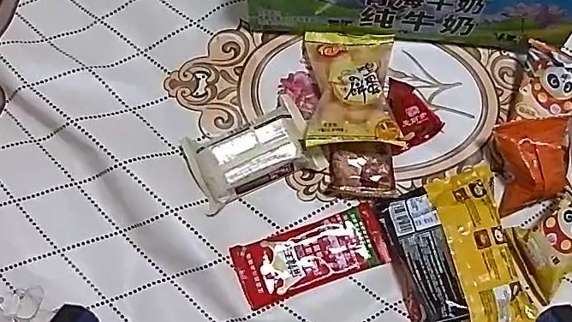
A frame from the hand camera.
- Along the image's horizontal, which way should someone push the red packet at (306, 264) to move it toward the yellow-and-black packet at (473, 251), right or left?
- Right.
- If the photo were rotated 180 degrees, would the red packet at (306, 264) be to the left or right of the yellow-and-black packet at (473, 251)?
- Right.
